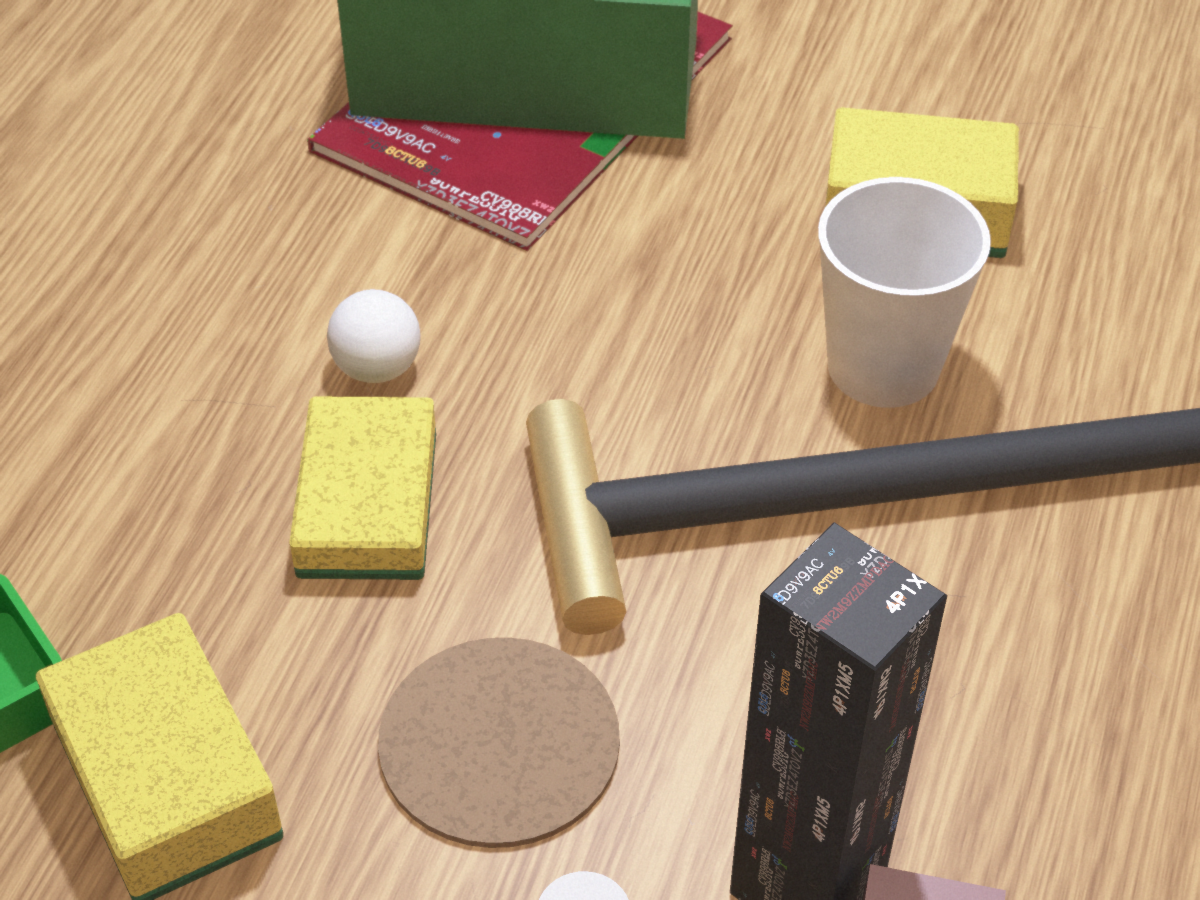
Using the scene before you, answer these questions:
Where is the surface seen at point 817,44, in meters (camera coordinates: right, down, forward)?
(0.119, -0.221, 1.107)

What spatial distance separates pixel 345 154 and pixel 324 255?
65 mm

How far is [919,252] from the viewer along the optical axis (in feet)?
3.05

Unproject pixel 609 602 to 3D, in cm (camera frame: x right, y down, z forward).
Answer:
(0.4, 6.3, 83.4)

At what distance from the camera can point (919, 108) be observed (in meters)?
1.07

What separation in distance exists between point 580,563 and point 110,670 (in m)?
0.19

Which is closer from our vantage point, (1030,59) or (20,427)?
(20,427)

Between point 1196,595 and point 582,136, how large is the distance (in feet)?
1.27

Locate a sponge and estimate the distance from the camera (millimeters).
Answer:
[364,489], 868 millimeters

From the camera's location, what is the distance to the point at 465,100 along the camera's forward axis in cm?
103.6

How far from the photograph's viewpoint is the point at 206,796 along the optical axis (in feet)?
2.47

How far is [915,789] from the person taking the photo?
31.54 inches

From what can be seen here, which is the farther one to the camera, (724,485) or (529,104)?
(529,104)

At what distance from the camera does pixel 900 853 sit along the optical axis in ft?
2.57

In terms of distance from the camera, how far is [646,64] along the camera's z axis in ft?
3.30

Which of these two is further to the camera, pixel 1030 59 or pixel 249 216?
pixel 1030 59

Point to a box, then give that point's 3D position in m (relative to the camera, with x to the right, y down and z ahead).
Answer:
[831, 720], at (0.073, 0.086, 0.643)

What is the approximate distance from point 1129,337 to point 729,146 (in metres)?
0.23

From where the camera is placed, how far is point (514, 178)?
3.350ft
